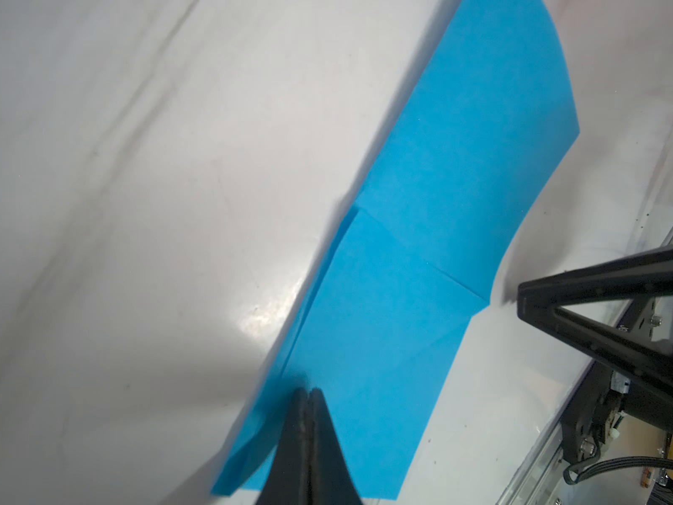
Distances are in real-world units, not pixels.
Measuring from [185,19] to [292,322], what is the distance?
80mm

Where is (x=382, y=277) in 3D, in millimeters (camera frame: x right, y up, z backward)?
(17, -8, -108)

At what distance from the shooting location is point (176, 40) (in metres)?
0.06

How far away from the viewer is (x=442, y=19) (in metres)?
0.10

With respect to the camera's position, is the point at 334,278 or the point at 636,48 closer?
the point at 334,278

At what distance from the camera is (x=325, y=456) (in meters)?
0.07

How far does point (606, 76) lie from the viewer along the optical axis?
8.00 inches

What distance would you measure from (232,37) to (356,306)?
84mm

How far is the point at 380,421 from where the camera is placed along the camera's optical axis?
124 millimetres

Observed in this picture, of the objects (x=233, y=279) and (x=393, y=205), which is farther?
(x=393, y=205)

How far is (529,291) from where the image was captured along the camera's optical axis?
6.21 inches

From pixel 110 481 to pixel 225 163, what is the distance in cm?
8.1

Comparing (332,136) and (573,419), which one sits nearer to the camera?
(332,136)

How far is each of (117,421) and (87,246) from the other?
0.137 feet

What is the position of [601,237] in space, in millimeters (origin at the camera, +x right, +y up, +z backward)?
(206, 11, -246)

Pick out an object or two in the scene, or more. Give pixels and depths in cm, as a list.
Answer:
- sheet (411, 261): 11.5 cm

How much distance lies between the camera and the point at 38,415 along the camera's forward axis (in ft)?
0.18

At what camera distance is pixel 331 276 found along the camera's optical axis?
9.5 centimetres
